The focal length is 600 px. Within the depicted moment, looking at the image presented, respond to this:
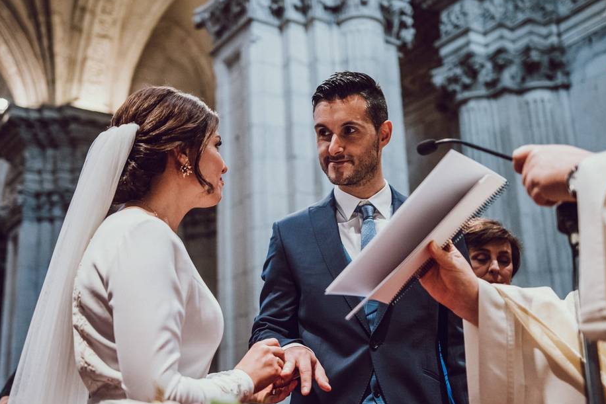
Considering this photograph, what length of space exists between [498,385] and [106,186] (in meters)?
1.31

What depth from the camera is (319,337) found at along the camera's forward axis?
85.7 inches

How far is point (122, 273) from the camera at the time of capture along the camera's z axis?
5.04ft

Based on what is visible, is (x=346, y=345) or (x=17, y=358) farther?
(x=17, y=358)

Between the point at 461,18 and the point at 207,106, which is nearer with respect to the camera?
the point at 207,106

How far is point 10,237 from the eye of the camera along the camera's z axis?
12.5 m

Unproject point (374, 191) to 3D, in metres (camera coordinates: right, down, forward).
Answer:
(0.29, -0.04, 2.41)

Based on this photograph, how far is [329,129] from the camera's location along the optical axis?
7.76ft

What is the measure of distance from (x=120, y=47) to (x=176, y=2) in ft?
7.34

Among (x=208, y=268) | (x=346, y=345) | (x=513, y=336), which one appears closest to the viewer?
(x=513, y=336)

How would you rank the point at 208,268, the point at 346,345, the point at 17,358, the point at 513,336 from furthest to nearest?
the point at 208,268
the point at 17,358
the point at 346,345
the point at 513,336

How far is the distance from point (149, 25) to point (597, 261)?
13488mm

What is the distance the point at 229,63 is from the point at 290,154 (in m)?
1.26

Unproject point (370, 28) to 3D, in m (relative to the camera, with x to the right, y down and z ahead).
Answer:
(0.62, -1.58, 5.44)

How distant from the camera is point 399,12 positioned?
228 inches

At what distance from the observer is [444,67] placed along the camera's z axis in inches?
331

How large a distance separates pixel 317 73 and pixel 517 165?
4121mm

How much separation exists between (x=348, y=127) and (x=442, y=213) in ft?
2.74

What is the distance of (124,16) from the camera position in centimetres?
1290

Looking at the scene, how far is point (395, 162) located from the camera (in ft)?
17.2

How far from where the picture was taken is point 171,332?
1.50 m

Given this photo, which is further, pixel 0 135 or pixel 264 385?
pixel 0 135

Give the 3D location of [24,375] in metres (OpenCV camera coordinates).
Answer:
(-0.87, 0.55, 1.88)
